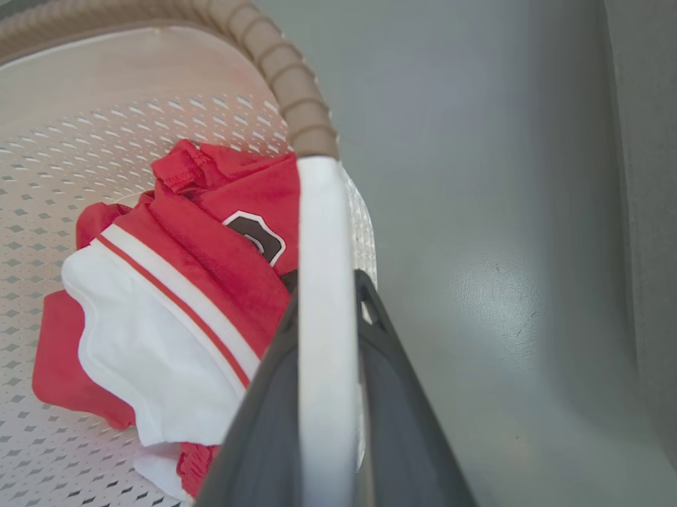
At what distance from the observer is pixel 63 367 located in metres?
0.20

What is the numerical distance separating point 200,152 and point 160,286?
82 mm

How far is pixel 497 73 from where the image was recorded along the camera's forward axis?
27.4 cm

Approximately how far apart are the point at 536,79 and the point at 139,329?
12.89 inches

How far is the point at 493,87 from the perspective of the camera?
274 mm

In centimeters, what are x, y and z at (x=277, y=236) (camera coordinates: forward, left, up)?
(19.1, 3.4, 0.9)

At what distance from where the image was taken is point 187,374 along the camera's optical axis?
16.6 cm

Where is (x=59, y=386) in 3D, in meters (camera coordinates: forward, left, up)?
(0.200, 0.172, -0.083)

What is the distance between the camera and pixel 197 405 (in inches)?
6.53

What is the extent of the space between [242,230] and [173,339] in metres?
0.07

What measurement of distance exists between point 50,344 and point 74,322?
0.03 m

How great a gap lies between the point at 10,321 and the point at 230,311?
18.4 cm

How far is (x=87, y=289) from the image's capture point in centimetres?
17.8

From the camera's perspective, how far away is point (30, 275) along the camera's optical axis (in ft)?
0.75

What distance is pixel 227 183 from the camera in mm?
196

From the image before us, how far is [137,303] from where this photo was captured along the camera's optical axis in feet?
0.56

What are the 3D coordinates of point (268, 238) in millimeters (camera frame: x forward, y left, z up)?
(191, 39, 8)

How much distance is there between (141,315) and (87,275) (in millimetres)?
40
